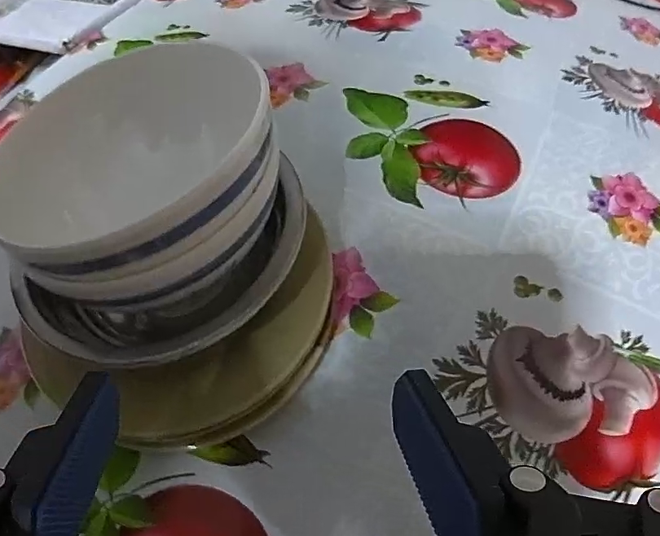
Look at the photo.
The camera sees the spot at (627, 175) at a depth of 26.8 centimeters.
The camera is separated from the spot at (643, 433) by 18.4 centimeters.
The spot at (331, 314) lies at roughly 23.4 centimeters from the camera.
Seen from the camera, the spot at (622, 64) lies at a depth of 33.6 centimeters.
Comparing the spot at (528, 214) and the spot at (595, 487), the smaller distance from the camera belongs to the spot at (595, 487).
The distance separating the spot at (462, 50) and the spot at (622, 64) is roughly 14.1 centimeters.
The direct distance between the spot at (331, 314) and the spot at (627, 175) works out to 20.4 centimeters.
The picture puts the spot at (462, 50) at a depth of 35.1 centimeters.
